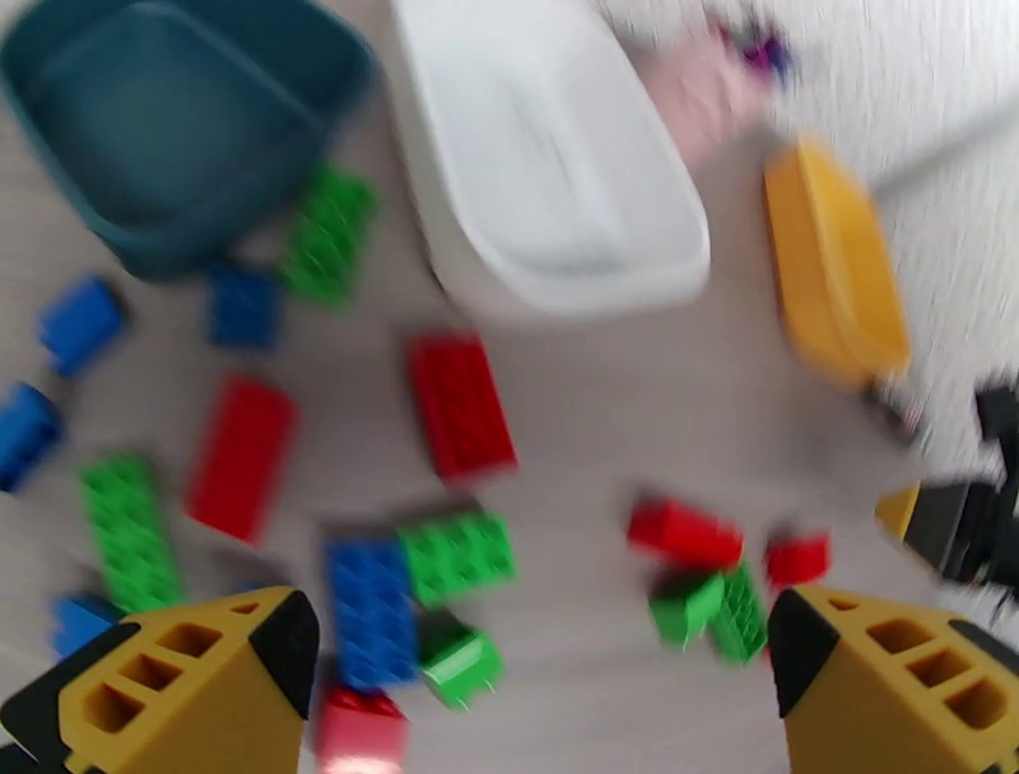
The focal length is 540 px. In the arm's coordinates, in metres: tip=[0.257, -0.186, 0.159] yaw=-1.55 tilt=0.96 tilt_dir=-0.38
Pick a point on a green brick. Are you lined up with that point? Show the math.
Green brick: pixel (139, 573)
Where the gripper would land if it went straight down: (369, 600)
Gap right in the picture ≈ -0.097 m
Gap up in the picture ≈ -0.003 m
Picture right, in the arm's axes = (cos(yaw), sin(yaw)) = (cos(-1.55), sin(-1.55)) = (0.021, -1.000)
Picture up, in the arm's axes = (-sin(yaw), cos(yaw)) = (1.000, 0.021)
Move = gap right × picture right + gap up × picture up = -0.097 × (0.021, -1.000) + (-0.003) × (1.000, 0.021) = (-0.005, 0.097) m
Target = tip + move = (0.257, -0.186) + (-0.005, 0.097) = (0.252, -0.089) m
Length of the move = √((-0.005)² + 0.097²) = 0.097 m
Lined up (within 0.02 m)? 0.097 ≥ 0.02, so no
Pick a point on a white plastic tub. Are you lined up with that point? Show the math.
White plastic tub: pixel (561, 208)
Where the gripper would land if it went straight down: (369, 600)
Gap right in the picture ≈ 0.103 m
Gap up in the picture ≈ 0.237 m
Picture right, in the arm's axes = (cos(yaw), sin(yaw)) = (cos(-1.55), sin(-1.55)) = (0.021, -1.000)
Picture up, in the arm's axes = (-sin(yaw), cos(yaw)) = (1.000, 0.021)
Move = gap right × picture right + gap up × picture up = 0.103 × (0.021, -1.000) + 0.237 × (1.000, 0.021) = (0.239, -0.098) m
Target = tip + move = (0.257, -0.186) + (0.239, -0.098) = (0.496, -0.284) m
Length of the move = √(0.239² + (-0.098)²) = 0.258 m
Lined up (within 0.02 m)? 0.258 ≥ 0.02, so no
